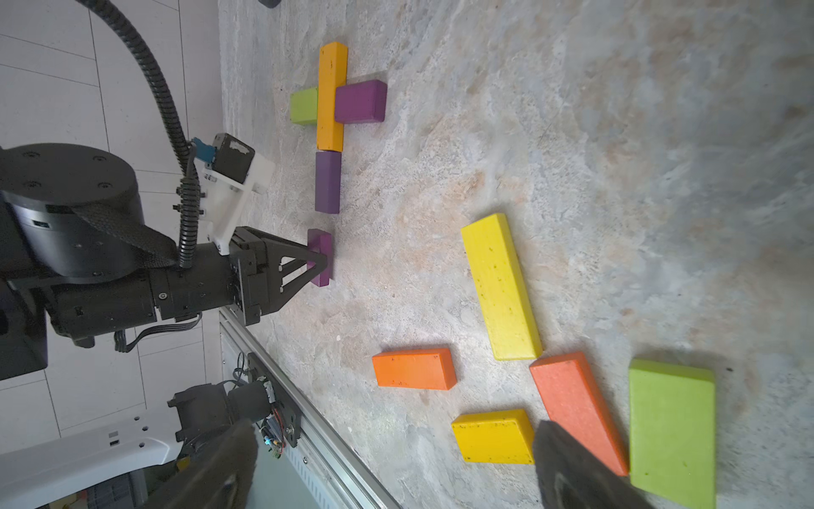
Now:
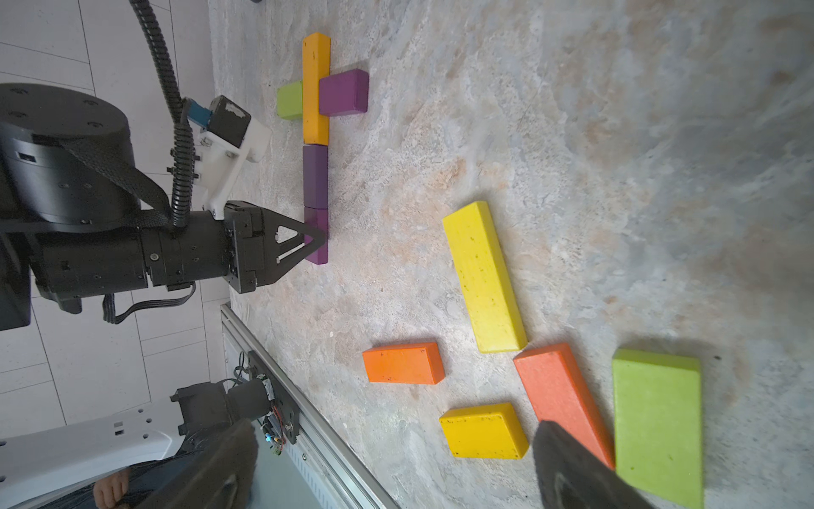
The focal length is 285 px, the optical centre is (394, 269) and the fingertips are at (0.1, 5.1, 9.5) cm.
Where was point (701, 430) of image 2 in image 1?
[714, 438]
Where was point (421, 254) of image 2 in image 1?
[435, 262]
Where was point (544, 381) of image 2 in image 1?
[560, 389]
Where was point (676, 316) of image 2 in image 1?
[690, 329]
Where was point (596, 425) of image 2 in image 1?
[610, 432]
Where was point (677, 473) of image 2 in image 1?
[690, 479]
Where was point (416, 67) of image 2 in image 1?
[436, 81]
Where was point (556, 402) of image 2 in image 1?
[571, 409]
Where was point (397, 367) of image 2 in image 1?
[408, 372]
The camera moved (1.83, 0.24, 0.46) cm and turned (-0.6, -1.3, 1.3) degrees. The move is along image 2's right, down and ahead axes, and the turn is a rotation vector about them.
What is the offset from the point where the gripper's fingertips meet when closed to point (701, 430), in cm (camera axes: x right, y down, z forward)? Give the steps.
Match in image 1: (714, 438)
Lens distortion: small
With the camera's turn undone = (714, 438) rotated by (0.6, 1.3, -1.3) degrees = (731, 431)
Parallax in x = 731 - 701 = 30 px
Pixels from centre = 731 - 394 = 337 px
Depth = (focal length * move right - pixels from centre * move ahead) / parallax = (285 * 1.83 - 337 * 0.46) / 30 = (521.55 - 155.02) / 30 = 366.53 / 30 = 12.2 cm
Right of the camera ~ 13.2 cm
Down from the camera ~ 6.4 cm
Offset = (right, down, depth) - fingertips = (13.2, 6.4, 12.2) - (0.1, 5.1, 9.5) = (13.1, 1.3, 2.7) cm
Between the fingers? no
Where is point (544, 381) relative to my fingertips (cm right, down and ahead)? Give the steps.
Match in image 1: (560, 389)
Lens distortion: small
With the camera's turn undone = (560, 389) rotated by (0.6, 1.3, -1.3) degrees = (571, 383)
Parallax in x = 571 - 544 = 27 px
Pixels from centre = 571 - 394 = 177 px
Depth = (focal length * move right - pixels from centre * move ahead) / parallax = (285 * 1.83 - 177 * 0.46) / 27 = (521.55 - 81.42) / 27 = 440.13 / 27 = 16.3 cm
Right of the camera ~ 8.6 cm
Down from the camera ~ 6.0 cm
Offset = (right, down, depth) - fingertips = (8.6, 6.0, 16.3) - (0.1, 5.1, 9.5) = (8.5, 0.9, 6.8) cm
Between the fingers? no
